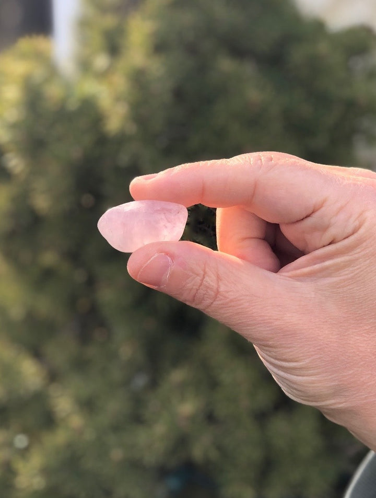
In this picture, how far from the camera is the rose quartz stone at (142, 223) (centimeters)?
Approximately 22.0 centimeters.
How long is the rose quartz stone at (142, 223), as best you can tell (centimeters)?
Approximately 2.8 centimeters.
